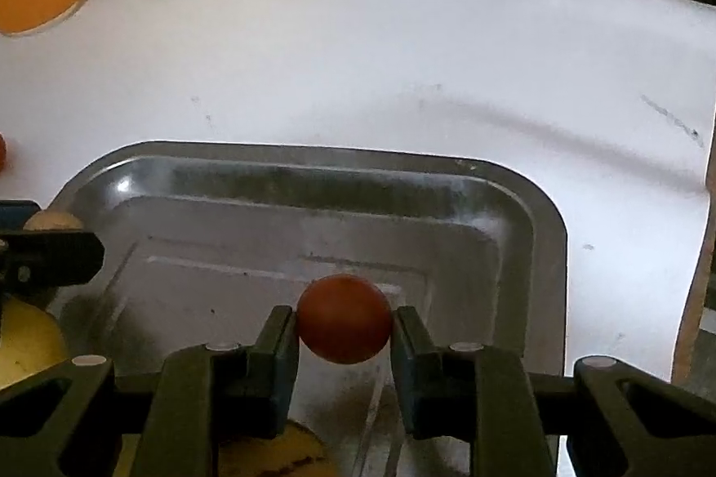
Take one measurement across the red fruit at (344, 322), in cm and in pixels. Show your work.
Actual size ≈ 2.2 cm
Edges: (344, 274), (344, 363)
Size in pixels = 363 − 274 = 89 px
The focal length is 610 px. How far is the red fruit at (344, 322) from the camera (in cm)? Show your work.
Depth = focal length × actual size ÷ size in pixels = 610 × 2.2 ÷ 89 = 15.1 cm
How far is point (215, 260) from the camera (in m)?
0.225
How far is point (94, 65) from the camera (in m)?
0.352
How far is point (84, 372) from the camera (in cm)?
8.2
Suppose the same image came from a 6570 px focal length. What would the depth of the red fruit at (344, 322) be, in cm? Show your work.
Depth = focal length × actual size ÷ size in pixels = 6570 × 2.2 ÷ 89 = 162.4 cm
